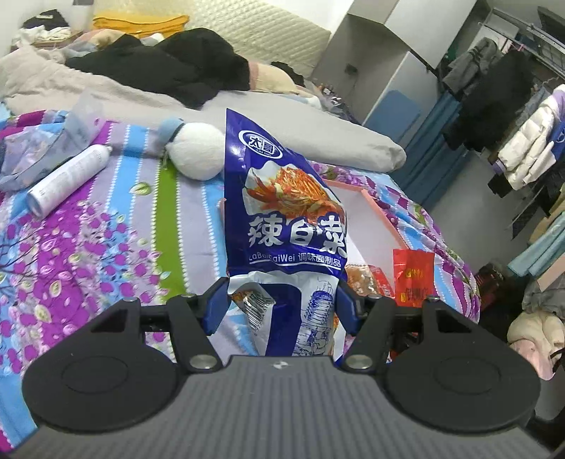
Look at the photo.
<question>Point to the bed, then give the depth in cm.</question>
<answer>[106, 247], 37 cm</answer>
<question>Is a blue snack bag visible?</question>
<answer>Yep</answer>
